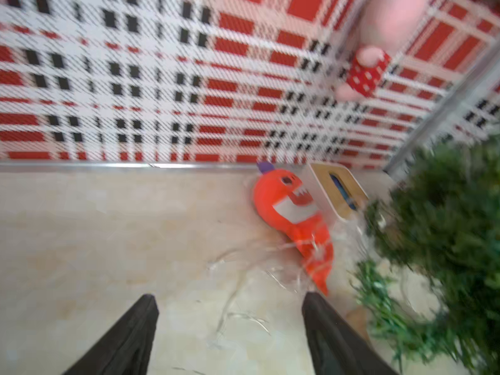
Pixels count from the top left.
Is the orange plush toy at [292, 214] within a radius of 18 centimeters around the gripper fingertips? No
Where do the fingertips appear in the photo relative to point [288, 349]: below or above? Above
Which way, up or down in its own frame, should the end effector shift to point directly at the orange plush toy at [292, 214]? Down
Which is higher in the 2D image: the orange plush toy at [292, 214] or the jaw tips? The orange plush toy at [292, 214]
